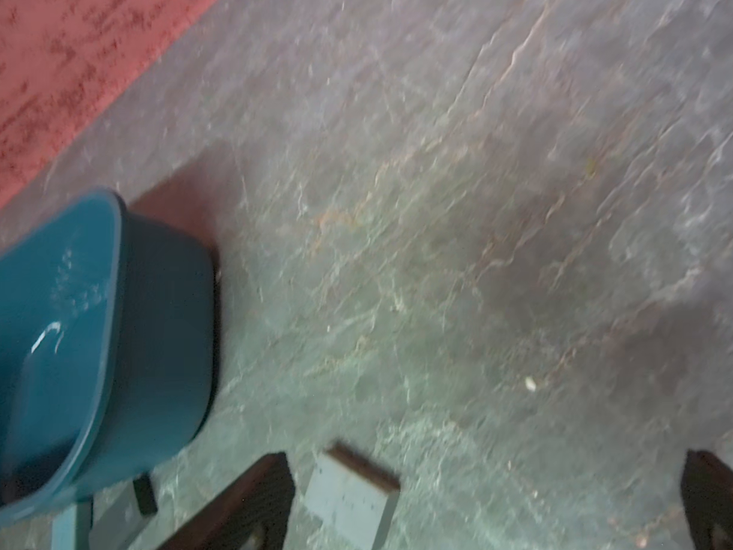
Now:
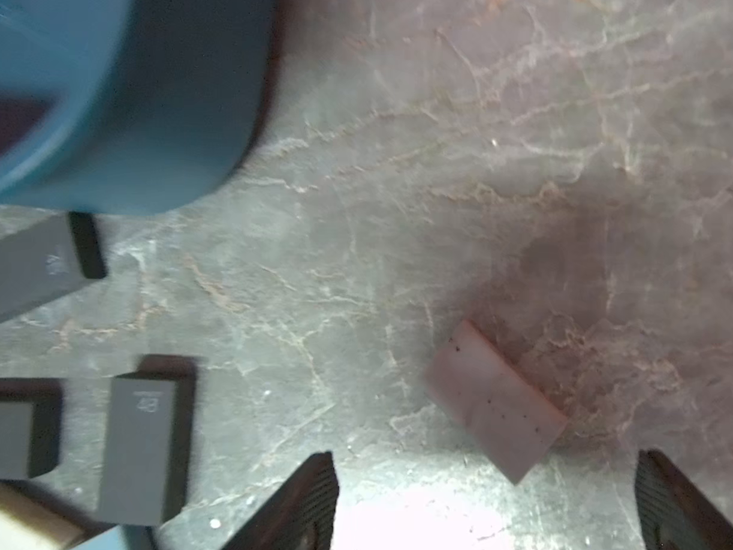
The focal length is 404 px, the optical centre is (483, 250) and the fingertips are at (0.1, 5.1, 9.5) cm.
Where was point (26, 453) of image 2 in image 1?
out of view
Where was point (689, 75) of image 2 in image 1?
[415, 235]
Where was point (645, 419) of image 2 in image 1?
[448, 470]
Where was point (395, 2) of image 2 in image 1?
[269, 276]
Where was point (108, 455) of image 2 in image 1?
out of view
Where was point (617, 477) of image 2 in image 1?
[443, 523]
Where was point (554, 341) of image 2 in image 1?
[384, 439]
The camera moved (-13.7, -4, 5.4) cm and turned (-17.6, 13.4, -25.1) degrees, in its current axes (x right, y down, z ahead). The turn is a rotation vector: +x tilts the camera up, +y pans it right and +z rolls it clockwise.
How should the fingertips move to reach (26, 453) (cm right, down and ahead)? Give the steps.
Match in image 1: out of view, so can't triangulate
Depth ≈ 13.9 cm
Right of the camera ≈ -15.8 cm
Down from the camera ≈ 6.6 cm
Offset = (right, down, depth) − fingertips = (-15.8, 6.6, 13.9) − (0.1, 5.1, 9.5) = (-15.9, 1.5, 4.4) cm
If I closed now, would that point be between the fingertips? no
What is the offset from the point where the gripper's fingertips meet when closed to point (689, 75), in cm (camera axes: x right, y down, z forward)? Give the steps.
Match in image 1: (415, 235)
Lens distortion: small
With the camera's turn undone = (415, 235) rotated by (17.6, -13.4, 25.1) degrees = (350, 48)
Disparity in x = 350 − 689 = -339 px
Pixels from centre = 350 − 483 = -133 px
Depth = (focal length × move right − pixels from centre × move ahead) / disparity = (404 × (-13.7) − (-133) × 5.4) / (-339) = (-5534.8 − (-718.2)) / (-339) = -4816.6 / (-339) = 14.2 cm
Right of the camera ≈ 7.3 cm
Down from the camera ≈ -5.7 cm
Offset = (right, down, depth) − fingertips = (7.3, -5.7, 14.2) − (0.1, 5.1, 9.5) = (7.2, -10.8, 4.7) cm
If I closed now, would that point be between the fingertips? no
